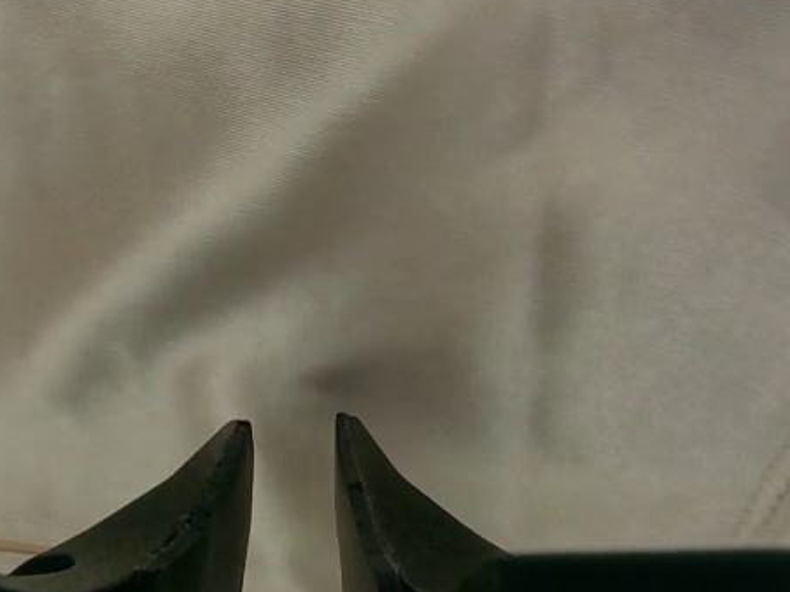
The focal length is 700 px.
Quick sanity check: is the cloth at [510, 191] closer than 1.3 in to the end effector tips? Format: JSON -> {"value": false}
